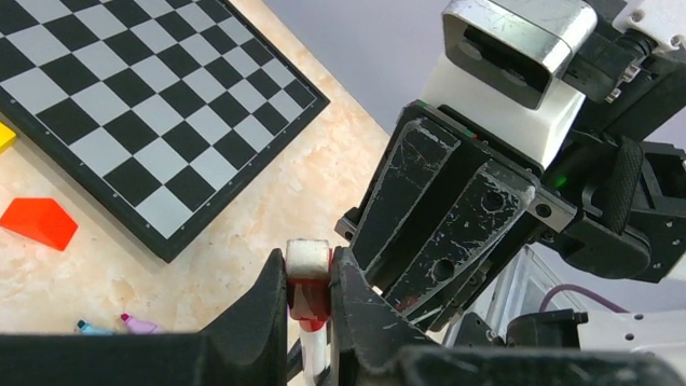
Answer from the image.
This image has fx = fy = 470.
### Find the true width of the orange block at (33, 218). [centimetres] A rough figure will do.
Roughly 3 centimetres

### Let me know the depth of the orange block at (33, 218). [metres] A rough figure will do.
Roughly 0.33 metres

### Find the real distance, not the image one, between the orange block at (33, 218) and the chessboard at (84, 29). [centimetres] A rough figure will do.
Roughly 20 centimetres

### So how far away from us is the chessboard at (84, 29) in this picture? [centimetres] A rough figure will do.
Roughly 43 centimetres

